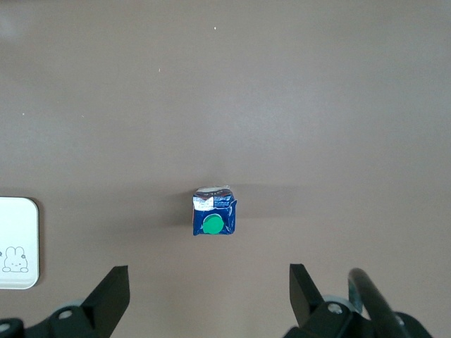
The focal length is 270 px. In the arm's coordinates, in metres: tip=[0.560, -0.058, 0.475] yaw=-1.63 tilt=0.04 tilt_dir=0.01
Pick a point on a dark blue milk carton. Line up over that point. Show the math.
Dark blue milk carton: at (213, 202)
Where the gripper would land: (221, 180)
Error right in the image: about -0.009 m
Error up in the image: about -0.014 m
Image right, in the arm's axes = (cos(yaw), sin(yaw)) = (cos(-1.63), sin(-1.63)) = (-0.059, -0.998)
Image up, in the arm's axes = (-sin(yaw), cos(yaw)) = (0.998, -0.059)
Move = error right * image right + error up * image up = -0.009 * (-0.059, -0.998) + (-0.014) * (0.998, -0.059) = (-0.013, 0.010) m
Goal = tip + move = (0.560, -0.058) + (-0.013, 0.010) = (0.547, -0.048) m
Distance to move = sqrt((-0.013)^2 + 0.010^2) = 0.016 m
Lined up to begin with (within 0.02 m)? 0.016 < 0.02, so yes
